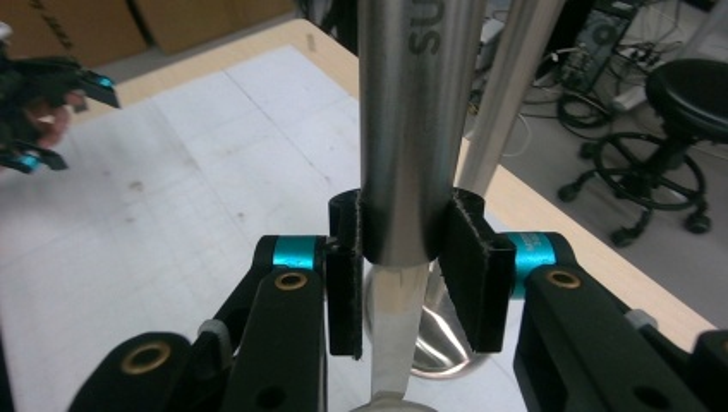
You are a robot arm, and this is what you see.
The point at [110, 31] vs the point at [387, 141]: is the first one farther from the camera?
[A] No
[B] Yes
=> B
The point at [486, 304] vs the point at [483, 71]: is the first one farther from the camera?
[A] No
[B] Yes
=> A
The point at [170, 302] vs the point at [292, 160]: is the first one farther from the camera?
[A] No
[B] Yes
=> A
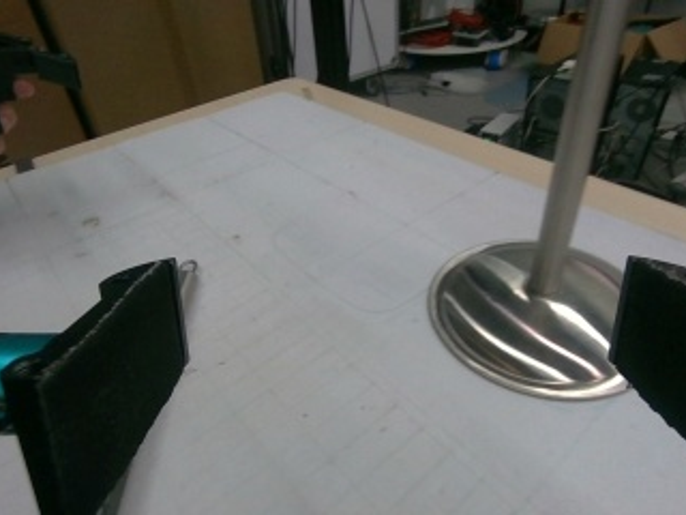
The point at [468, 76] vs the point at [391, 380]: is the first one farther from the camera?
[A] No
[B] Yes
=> B
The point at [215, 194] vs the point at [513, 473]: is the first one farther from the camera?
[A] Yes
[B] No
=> A
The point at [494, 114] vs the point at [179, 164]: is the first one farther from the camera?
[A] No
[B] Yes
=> B
